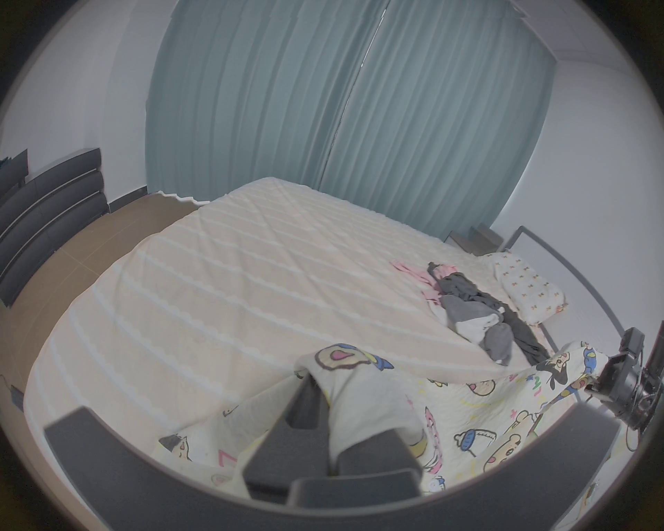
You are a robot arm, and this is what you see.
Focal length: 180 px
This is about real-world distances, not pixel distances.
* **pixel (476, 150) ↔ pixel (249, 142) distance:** 173.6 cm
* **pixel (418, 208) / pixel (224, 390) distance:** 158.8 cm
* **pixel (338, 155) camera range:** 112.9 cm
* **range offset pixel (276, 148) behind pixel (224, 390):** 90.7 cm
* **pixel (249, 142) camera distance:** 106.6 cm
